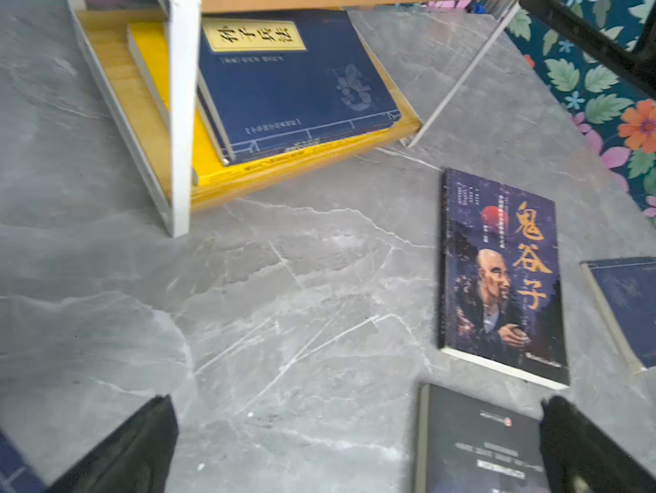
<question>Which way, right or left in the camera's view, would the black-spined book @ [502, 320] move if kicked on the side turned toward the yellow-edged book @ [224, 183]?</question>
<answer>right</answer>
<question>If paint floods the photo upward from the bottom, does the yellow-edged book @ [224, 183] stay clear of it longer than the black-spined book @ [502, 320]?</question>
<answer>yes</answer>
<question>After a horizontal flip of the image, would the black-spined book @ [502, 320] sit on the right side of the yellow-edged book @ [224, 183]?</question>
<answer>no</answer>
